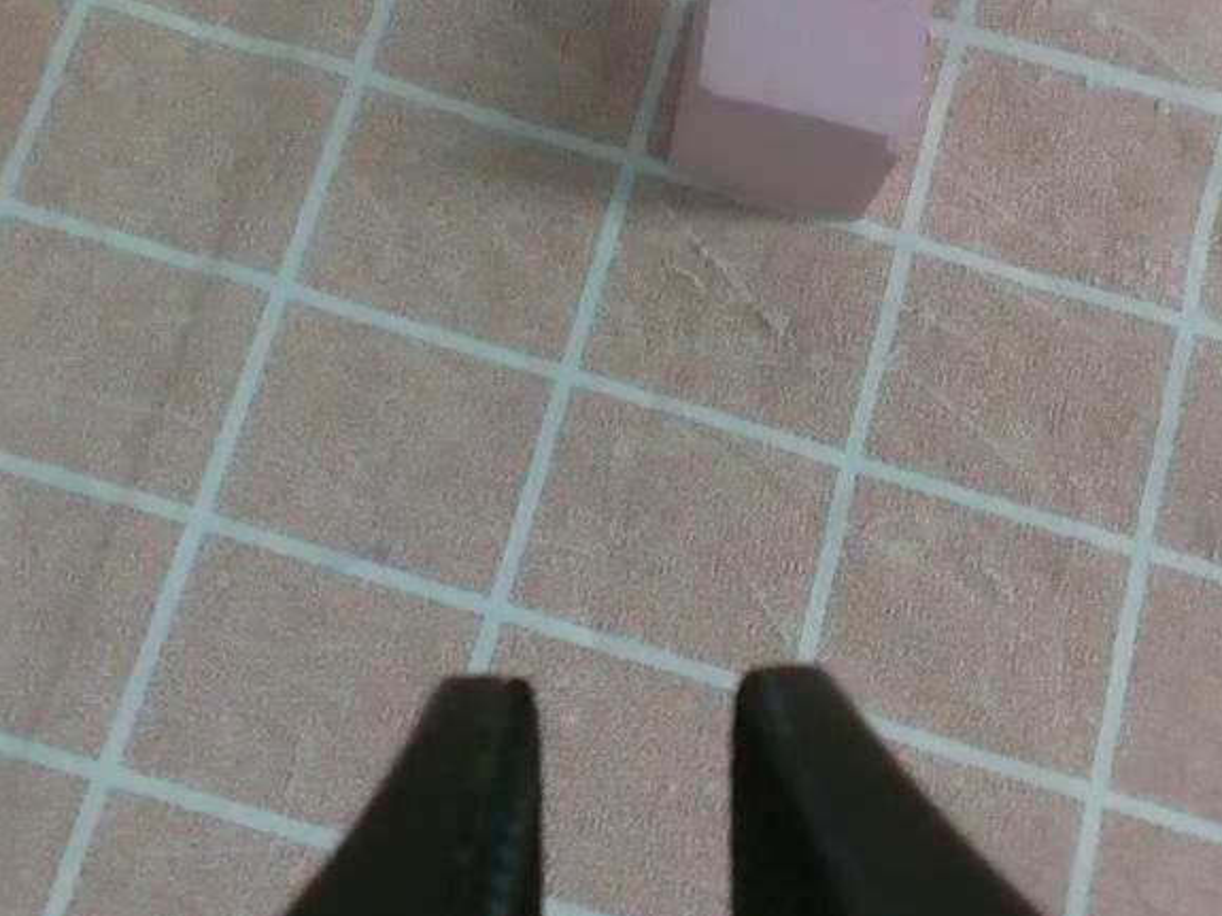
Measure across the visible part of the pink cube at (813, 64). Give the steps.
Actual size ≈ 3.6 cm
Edges: (693, 38), (927, 90)
Size in pixels = √((927 − 693)² + (90 − 38)²) = 240 px
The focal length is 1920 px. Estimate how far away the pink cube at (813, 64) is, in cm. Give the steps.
Depth = focal length × actual size / size in pixels = 1920 × 3.6 / 240 = 28.8 cm
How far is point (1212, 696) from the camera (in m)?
0.300
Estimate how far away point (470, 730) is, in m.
0.105
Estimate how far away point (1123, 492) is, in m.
0.310
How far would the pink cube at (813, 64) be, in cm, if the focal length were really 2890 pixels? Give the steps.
Depth = focal length × actual size / size in pixels = 2890 × 3.6 / 240 = 43.4 cm
